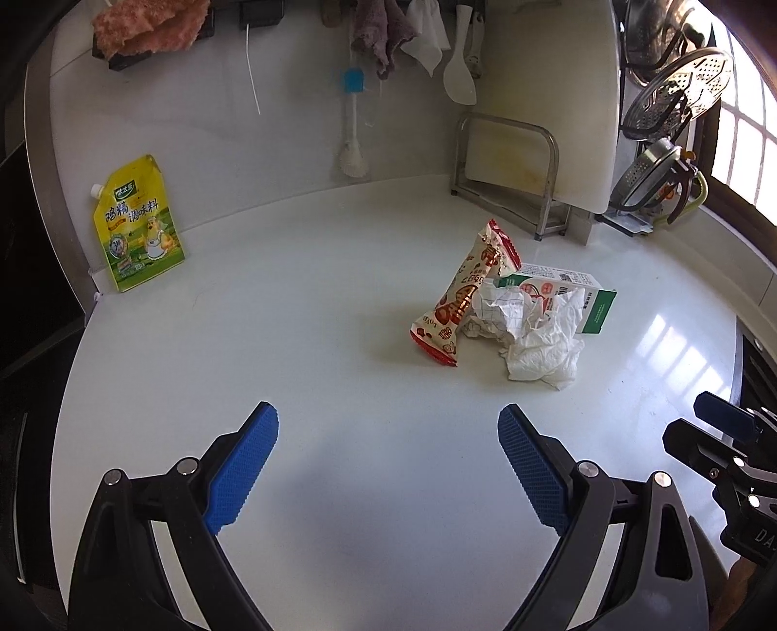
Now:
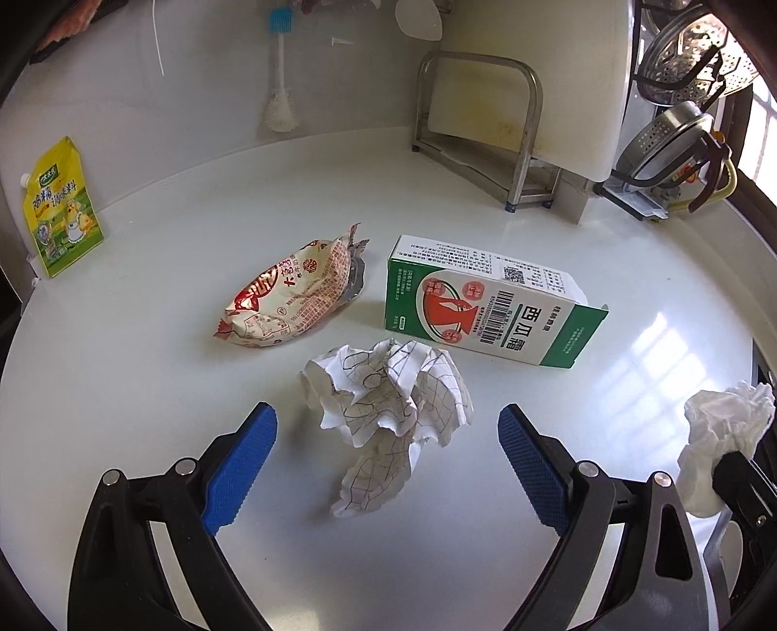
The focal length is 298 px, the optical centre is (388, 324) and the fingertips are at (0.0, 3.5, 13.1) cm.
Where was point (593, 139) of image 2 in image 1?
[593, 181]
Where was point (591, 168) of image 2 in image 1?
[593, 204]
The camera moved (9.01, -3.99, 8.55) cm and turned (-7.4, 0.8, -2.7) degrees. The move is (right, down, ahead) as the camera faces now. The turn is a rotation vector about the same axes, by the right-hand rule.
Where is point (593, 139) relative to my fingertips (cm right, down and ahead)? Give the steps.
In image 1: (593, 181)
Lens distortion: too large to triangulate
Depth by eye ≈ 17.5 cm
Right of the camera ≈ 17.8 cm
Down from the camera ≈ -16.2 cm
From the fingertips = (right, down, depth) - fingertips = (17.8, -16.2, 17.5) - (0.0, 3.5, 13.1) = (17.8, -19.7, 4.4) cm
Between the fingers? no
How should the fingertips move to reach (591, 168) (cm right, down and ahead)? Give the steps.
In image 1: (593, 204)
Lens distortion: too large to triangulate
Depth by eye ≈ 19.2 cm
Right of the camera ≈ 18.1 cm
Down from the camera ≈ -13.9 cm
From the fingertips = (right, down, depth) - fingertips = (18.1, -13.9, 19.2) - (0.0, 3.5, 13.1) = (18.1, -17.4, 6.1) cm
Between the fingers? no
